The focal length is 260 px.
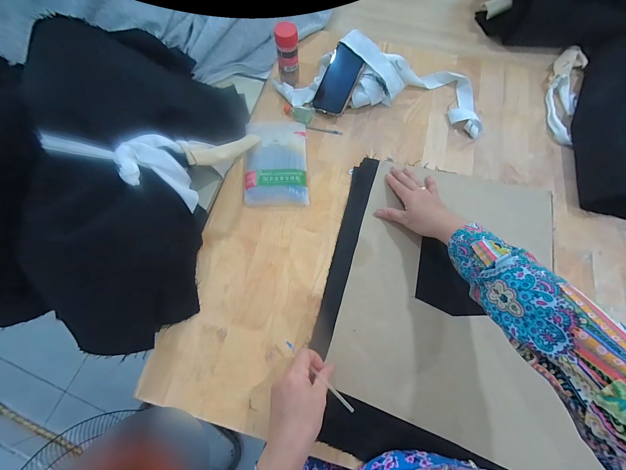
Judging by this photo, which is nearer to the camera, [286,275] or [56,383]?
[286,275]

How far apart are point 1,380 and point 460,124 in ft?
5.794

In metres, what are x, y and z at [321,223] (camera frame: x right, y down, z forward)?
(0.014, -0.020, 0.463)

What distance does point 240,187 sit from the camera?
1.586ft

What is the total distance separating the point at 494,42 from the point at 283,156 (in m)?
0.580

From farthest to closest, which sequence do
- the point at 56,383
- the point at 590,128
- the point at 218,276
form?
the point at 56,383 > the point at 590,128 > the point at 218,276

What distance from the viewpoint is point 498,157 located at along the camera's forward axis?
0.506m

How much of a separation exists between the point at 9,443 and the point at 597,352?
1528mm

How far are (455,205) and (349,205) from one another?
193 millimetres

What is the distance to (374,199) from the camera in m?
0.475

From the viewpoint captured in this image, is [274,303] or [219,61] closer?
[274,303]

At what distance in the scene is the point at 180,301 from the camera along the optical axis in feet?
1.309

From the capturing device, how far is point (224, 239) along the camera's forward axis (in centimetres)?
45.4

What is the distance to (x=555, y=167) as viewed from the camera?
495mm

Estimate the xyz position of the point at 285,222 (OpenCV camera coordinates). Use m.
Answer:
(-0.049, -0.022, 0.464)

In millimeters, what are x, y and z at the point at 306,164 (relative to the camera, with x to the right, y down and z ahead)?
(-14, -133, 498)

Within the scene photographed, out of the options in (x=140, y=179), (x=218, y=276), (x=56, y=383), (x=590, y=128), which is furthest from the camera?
(x=56, y=383)

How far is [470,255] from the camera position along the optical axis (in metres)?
0.348

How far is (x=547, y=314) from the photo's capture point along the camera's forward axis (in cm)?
27.0

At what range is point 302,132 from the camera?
51.5 centimetres

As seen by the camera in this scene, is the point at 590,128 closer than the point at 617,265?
No

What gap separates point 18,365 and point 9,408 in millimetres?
146

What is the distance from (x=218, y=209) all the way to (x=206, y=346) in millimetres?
225
